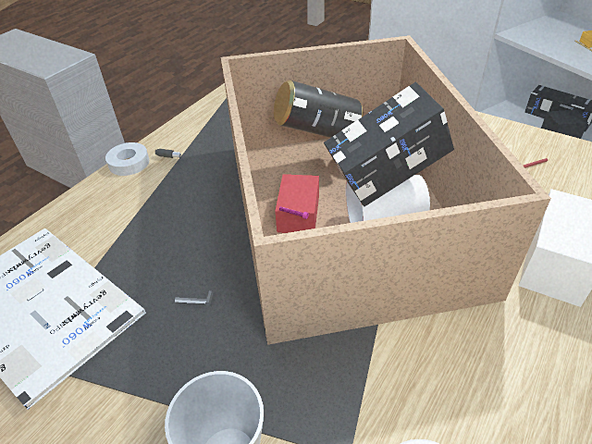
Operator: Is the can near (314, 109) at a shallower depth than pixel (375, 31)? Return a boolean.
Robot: true
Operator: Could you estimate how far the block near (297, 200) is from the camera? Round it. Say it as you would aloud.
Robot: sixty-eight centimetres
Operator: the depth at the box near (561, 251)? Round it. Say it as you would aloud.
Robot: fifty-six centimetres
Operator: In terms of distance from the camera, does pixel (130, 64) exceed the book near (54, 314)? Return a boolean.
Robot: true
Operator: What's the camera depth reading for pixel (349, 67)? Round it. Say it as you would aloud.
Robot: seventy-seven centimetres
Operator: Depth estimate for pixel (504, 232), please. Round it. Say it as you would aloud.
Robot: fifty-one centimetres
